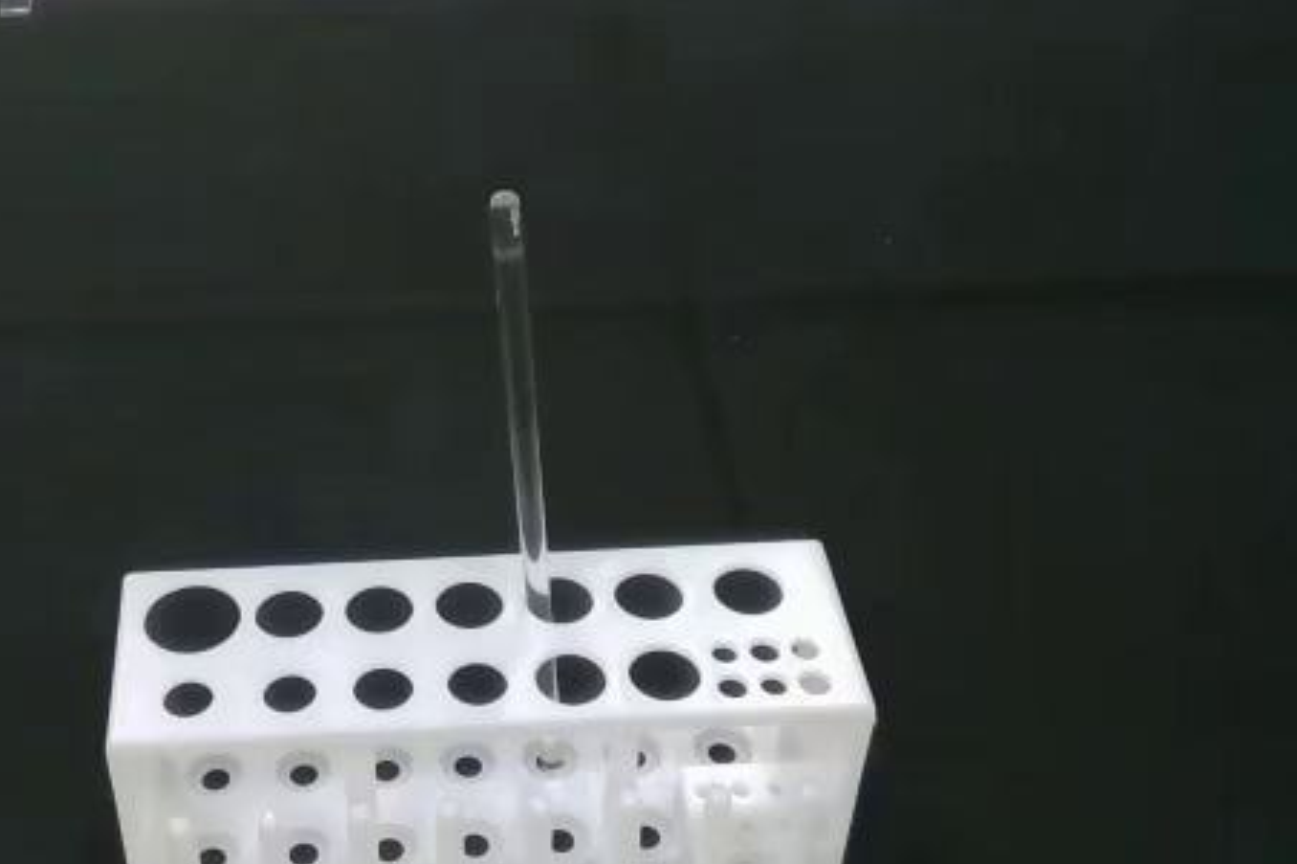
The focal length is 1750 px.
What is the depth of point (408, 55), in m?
0.991
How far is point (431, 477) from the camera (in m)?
0.730
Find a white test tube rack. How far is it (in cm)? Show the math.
Position in the image: (492, 776)
Edge pixels: (112, 791), (868, 748)
Size in pixels = √((868 - 112)² + (791 - 748)²) = 757 px
Actual size ≈ 22.8 cm
Depth = focal length × actual size / size in pixels = 1750 × 22.8 / 757 = 52.7 cm
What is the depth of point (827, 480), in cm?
72.5
